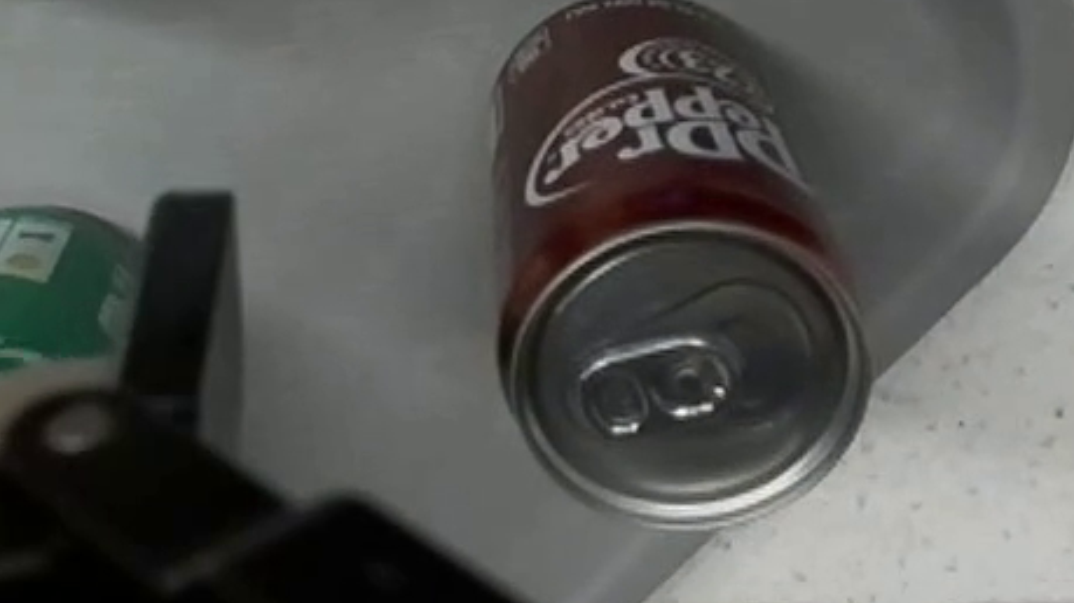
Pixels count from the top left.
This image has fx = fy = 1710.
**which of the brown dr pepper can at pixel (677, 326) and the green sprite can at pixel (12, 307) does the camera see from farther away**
The green sprite can.

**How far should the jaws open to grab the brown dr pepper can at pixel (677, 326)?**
Approximately 5.0 cm.

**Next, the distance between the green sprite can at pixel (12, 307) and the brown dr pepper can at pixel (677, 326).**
Approximately 13.2 cm.

